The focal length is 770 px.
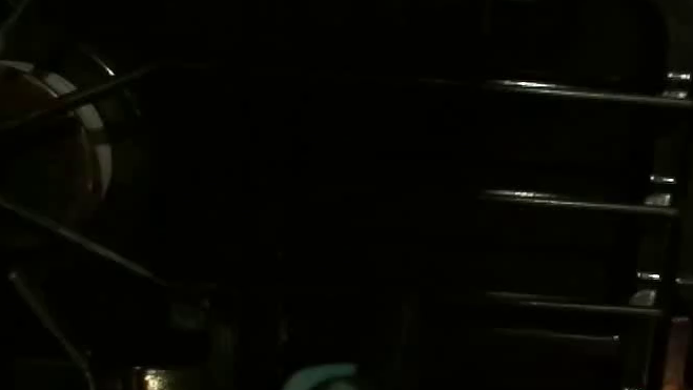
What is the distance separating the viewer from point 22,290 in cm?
40.3

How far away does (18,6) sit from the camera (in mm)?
381

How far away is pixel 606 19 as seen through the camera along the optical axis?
1.149 ft

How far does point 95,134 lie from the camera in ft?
1.259

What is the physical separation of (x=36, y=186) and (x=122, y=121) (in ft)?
0.168

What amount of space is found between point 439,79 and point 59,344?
0.756 ft

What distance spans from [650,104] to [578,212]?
2.48 inches

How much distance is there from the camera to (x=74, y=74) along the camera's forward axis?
15.22 inches

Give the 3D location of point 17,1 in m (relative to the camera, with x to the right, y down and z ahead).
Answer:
(-0.145, -0.087, 0.385)

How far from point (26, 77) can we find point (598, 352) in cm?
30.4

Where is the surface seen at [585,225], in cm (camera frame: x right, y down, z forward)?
(11.9, 1.5, 37.2)

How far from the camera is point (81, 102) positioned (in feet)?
1.222

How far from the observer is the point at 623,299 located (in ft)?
1.244

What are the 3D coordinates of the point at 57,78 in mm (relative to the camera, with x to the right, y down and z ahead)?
(-130, -53, 385)

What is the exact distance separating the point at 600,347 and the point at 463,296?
0.079 meters

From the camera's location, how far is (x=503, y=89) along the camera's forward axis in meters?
0.358

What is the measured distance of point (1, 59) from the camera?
39.0cm

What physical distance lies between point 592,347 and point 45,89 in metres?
0.290
